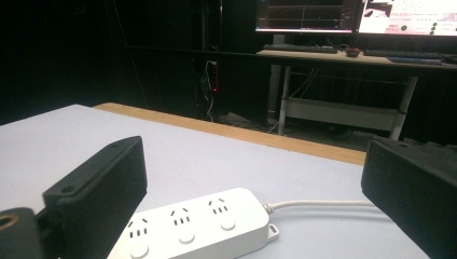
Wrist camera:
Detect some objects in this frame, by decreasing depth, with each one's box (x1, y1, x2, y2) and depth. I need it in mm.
1. white metal desk: [258, 51, 457, 139], 1651 mm
2. computer monitor: [255, 0, 360, 35], 1641 mm
3. black keyboard: [263, 44, 337, 54], 1494 mm
4. computer monitor: [355, 0, 457, 37], 1371 mm
5. black keyboard: [363, 50, 443, 59], 1316 mm
6. computer mouse: [346, 49, 361, 57], 1309 mm
7. white metal desk: [0, 106, 427, 259], 417 mm
8. white power strip: [109, 189, 279, 259], 242 mm

